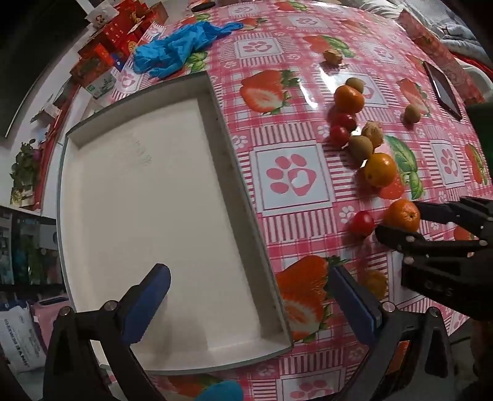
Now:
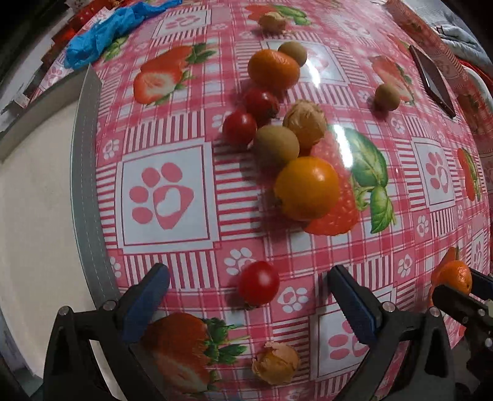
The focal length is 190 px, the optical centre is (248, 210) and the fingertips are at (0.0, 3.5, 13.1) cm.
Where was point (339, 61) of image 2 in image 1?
[379, 88]
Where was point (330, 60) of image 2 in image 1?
[374, 88]
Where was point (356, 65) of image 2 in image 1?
[389, 90]
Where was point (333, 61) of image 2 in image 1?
[376, 88]
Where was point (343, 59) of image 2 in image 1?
[381, 86]
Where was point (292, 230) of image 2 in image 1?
[372, 196]
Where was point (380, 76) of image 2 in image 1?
[406, 97]
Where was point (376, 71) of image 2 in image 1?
[403, 92]
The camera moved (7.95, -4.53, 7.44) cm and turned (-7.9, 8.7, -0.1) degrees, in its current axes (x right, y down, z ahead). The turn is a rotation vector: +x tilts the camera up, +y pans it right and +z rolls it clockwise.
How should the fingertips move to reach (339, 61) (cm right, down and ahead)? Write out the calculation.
Match in image 1: (379, 88)
Lens distortion: too large to triangulate
Estimated depth ≈ 13.6 cm
Right of the camera ≈ 9.5 cm
Down from the camera ≈ -15.6 cm
Offset = (right, down, depth) - fingertips = (9.5, -15.6, 13.6) - (0.0, 3.5, 13.1) = (9.5, -19.1, 0.5) cm
If I closed now, would that point be between the fingertips? no
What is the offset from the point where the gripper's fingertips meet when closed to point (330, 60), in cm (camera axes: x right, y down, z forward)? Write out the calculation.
Match in image 1: (374, 88)
Lens distortion: too large to triangulate
Estimated depth ≈ 13.6 cm
Right of the camera ≈ 8.4 cm
Down from the camera ≈ -15.5 cm
Offset = (right, down, depth) - fingertips = (8.4, -15.5, 13.6) - (0.0, 3.5, 13.1) = (8.4, -19.0, 0.5) cm
If I closed now, would that point be between the fingertips? no
